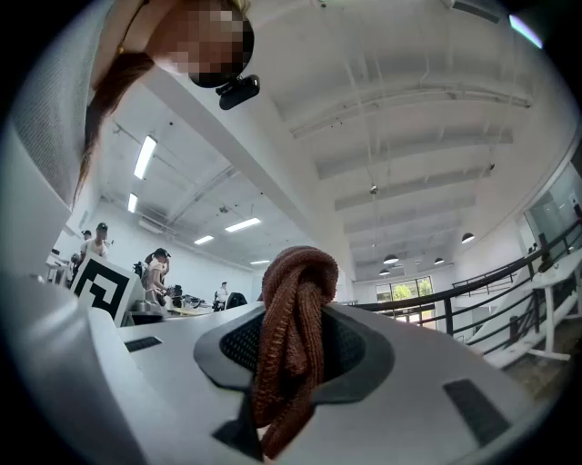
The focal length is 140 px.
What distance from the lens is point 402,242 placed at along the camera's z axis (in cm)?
549.8

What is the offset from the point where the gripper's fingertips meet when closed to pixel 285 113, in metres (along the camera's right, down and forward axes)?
(-0.140, -1.948, 1.619)

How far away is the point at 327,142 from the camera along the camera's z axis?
2.285m

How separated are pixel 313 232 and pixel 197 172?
122.64 inches

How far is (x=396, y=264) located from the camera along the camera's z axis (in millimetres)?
6101

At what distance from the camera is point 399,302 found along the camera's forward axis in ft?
3.367

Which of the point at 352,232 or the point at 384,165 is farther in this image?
the point at 352,232

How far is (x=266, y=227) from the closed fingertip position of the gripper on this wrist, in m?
5.501

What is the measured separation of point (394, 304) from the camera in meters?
1.038

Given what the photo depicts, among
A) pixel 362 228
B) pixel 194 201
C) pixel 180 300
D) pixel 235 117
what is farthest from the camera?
pixel 362 228

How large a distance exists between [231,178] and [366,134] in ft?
10.329

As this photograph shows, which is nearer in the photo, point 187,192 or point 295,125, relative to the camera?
point 295,125

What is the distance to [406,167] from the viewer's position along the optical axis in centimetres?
261.6

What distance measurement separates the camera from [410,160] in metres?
2.416

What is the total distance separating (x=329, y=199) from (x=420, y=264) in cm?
648.8

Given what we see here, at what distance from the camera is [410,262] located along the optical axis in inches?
226.87

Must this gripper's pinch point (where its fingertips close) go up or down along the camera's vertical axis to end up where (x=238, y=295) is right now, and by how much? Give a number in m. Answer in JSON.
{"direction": "down", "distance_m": 1.238}

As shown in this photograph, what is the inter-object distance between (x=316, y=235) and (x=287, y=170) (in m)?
1.224

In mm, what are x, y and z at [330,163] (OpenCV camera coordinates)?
(784, -1572, 2758)

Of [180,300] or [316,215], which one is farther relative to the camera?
[180,300]

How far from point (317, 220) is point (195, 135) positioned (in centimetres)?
293.0

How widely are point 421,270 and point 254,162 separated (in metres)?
8.786

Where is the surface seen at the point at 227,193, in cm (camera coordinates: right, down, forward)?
(-194.1, -119.7, 369.7)

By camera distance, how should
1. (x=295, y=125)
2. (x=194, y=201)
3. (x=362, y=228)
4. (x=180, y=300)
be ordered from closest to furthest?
(x=295, y=125) < (x=180, y=300) < (x=194, y=201) < (x=362, y=228)

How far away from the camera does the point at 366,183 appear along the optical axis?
3233 mm

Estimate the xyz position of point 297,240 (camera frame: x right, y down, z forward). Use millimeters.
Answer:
(153, 248, 6405)

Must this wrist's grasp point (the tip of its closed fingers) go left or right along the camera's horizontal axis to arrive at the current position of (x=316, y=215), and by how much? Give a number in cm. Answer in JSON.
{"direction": "right", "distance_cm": 40.4}
